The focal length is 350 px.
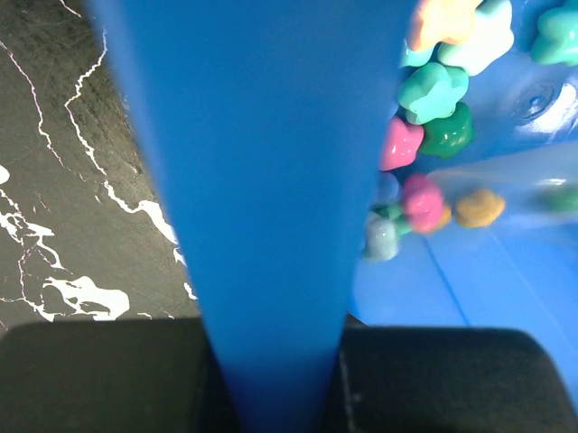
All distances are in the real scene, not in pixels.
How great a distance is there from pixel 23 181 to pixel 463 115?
0.175 meters

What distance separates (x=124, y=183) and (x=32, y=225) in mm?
43

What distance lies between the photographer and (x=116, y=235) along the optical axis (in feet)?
0.532

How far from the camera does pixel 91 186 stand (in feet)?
0.485

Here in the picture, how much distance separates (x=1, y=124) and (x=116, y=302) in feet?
0.313

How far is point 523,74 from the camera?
0.448 ft

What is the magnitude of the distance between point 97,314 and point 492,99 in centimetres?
21.1

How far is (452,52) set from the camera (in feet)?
0.389

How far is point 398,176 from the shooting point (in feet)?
0.528

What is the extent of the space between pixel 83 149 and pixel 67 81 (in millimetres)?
26

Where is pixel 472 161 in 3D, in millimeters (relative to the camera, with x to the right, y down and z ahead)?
(81, -26, 155)

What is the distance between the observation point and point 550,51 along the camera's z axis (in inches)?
4.97

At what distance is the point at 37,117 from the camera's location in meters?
0.130

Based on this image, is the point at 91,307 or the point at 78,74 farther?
the point at 91,307

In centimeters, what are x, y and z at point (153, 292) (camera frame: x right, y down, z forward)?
(-7.1, 3.8, 18.4)

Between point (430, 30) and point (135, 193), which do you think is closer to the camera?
point (430, 30)

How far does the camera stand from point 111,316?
0.185 m

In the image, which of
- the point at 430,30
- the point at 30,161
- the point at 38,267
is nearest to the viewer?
the point at 430,30

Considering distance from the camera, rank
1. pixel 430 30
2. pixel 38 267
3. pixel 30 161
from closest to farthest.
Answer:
pixel 430 30 < pixel 30 161 < pixel 38 267

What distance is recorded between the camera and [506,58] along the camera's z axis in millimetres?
131

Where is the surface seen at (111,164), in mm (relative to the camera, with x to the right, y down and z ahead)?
(-74, -23, 146)

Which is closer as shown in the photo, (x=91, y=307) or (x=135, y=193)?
(x=135, y=193)

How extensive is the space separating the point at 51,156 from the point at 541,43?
191 mm
